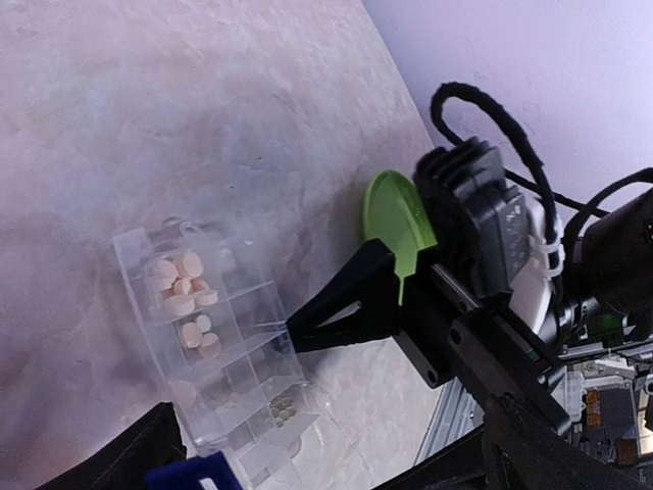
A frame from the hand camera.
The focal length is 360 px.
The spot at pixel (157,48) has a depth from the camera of 169 millimetres.
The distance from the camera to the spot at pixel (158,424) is 81 millimetres.
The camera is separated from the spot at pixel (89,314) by 118 millimetres.
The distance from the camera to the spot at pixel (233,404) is 159 millimetres.
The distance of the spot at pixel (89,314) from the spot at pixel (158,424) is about 64 millimetres.
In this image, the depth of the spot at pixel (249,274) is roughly 190 millimetres.
